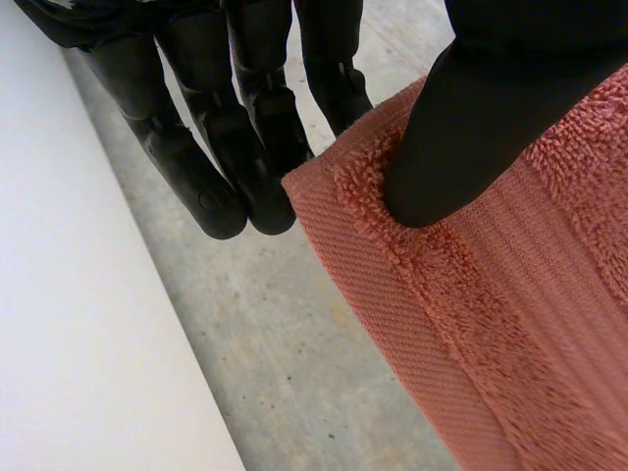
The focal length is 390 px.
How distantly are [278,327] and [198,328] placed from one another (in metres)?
0.14

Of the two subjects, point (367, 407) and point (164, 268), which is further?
point (164, 268)

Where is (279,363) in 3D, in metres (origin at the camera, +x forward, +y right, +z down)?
(0.554, -0.051, 0.180)

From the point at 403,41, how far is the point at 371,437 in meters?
0.64

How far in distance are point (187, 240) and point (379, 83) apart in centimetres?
43.3

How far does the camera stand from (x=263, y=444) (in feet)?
1.68

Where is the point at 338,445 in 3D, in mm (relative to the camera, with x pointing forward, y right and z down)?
(490, 30, 266)

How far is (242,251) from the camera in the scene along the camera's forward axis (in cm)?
64.4

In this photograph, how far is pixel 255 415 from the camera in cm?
52.9

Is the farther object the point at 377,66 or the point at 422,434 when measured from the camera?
the point at 377,66

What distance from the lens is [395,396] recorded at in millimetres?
494

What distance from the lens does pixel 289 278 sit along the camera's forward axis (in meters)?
0.60

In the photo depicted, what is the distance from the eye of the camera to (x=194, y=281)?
25.55 inches

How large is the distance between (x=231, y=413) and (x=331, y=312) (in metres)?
0.20

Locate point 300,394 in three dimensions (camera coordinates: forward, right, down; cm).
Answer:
(52.8, -1.9, 21.5)

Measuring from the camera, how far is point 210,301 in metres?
0.63

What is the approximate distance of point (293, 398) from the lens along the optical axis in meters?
0.53

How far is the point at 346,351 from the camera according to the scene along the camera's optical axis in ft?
1.75

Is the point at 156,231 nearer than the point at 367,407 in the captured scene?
No

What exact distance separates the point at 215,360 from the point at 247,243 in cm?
19.2

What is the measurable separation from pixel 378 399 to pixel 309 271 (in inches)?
8.19
